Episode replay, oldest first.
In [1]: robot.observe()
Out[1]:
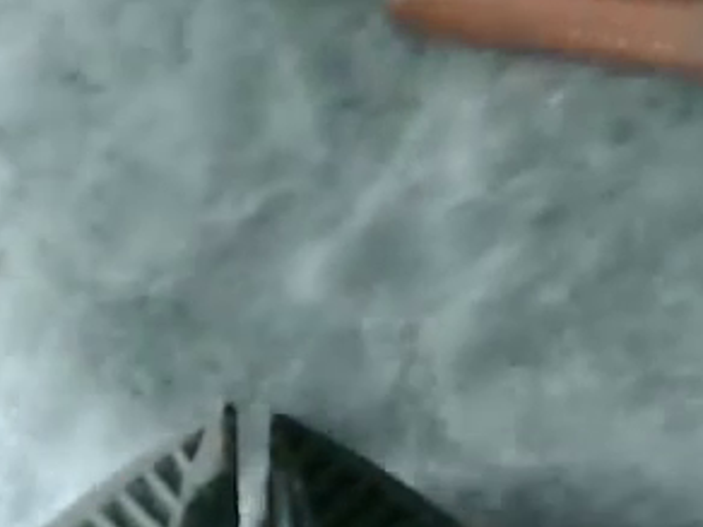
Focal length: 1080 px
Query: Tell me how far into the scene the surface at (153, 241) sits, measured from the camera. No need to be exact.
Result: It's 13 cm away.
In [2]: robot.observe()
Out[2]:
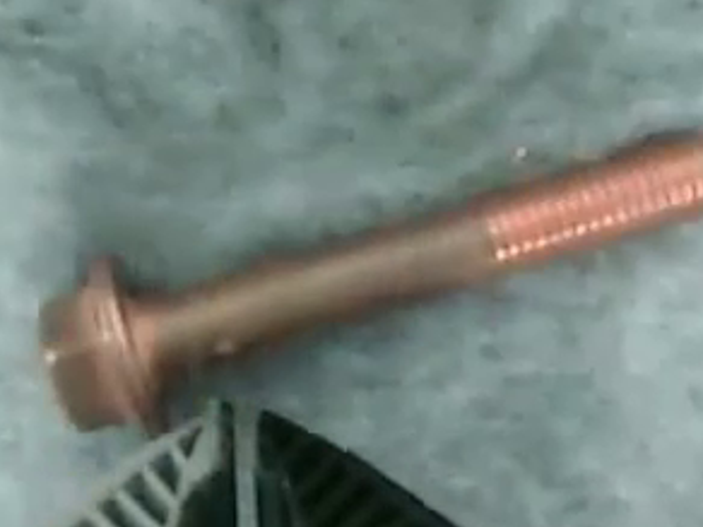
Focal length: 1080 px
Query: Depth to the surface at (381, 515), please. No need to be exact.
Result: It's roughly 11 cm from the lens.
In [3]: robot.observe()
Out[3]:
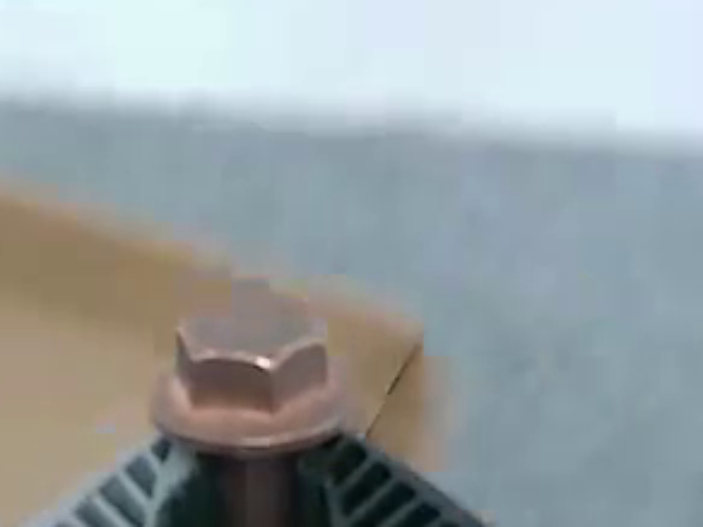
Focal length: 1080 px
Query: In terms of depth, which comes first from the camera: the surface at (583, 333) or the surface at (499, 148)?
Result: Pretty sure it's the surface at (583, 333).
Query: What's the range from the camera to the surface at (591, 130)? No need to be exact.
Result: Depth: 57 cm.
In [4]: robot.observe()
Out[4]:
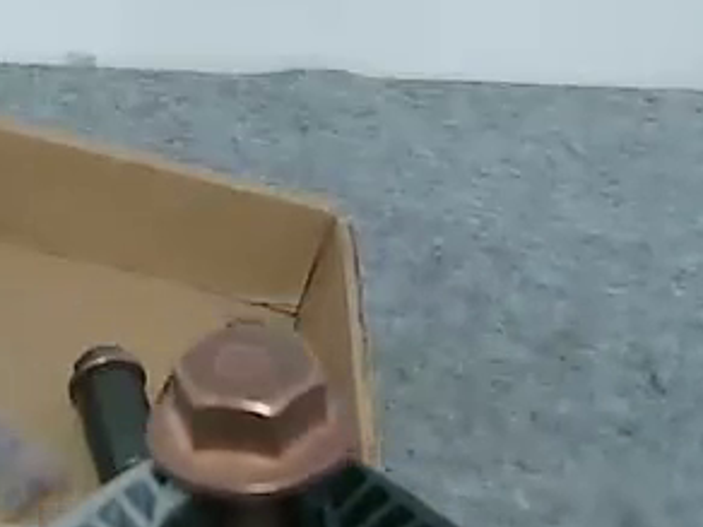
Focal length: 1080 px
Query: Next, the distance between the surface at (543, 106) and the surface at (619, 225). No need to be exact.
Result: Roughly 11 cm in a straight line.
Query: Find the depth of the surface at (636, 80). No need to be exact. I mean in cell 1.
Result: It's roughly 12 cm from the lens.
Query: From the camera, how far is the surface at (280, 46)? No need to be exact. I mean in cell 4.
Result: Close to 51 cm.
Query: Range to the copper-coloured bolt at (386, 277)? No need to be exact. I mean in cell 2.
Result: I'd estimate 12 cm.
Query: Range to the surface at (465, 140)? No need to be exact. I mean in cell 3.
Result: Close to 53 cm.
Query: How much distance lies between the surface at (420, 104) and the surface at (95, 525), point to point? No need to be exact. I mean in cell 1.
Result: roughly 6 cm
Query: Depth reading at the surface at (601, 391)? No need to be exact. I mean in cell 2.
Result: Looks like 12 cm.
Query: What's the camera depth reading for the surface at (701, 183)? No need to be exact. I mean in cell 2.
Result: About 11 cm.
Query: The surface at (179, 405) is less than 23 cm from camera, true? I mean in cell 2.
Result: Yes.
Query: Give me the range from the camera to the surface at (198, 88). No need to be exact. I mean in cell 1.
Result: 12 cm from the camera.
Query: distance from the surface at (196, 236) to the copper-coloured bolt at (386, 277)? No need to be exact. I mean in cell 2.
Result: The distance is about 2 cm.
